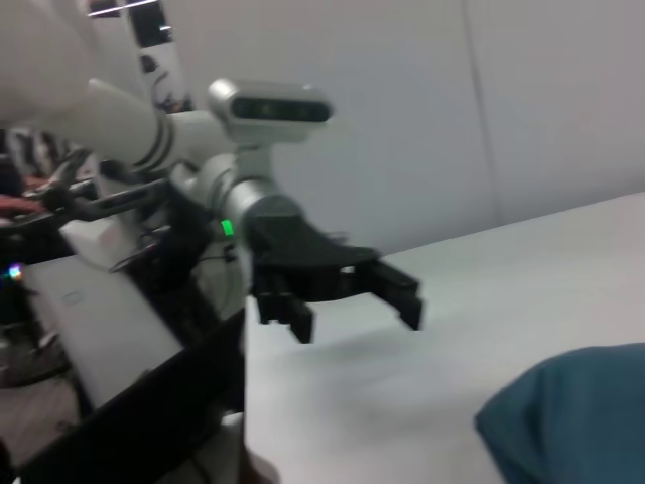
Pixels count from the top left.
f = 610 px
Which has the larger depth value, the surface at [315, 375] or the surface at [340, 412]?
surface at [315, 375]
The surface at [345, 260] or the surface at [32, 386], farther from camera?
surface at [32, 386]
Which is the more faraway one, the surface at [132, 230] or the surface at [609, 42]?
surface at [132, 230]
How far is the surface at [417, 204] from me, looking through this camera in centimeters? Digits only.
92.7
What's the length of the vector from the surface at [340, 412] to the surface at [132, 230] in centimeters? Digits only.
106.7
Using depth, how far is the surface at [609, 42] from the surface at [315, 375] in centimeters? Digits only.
67.1
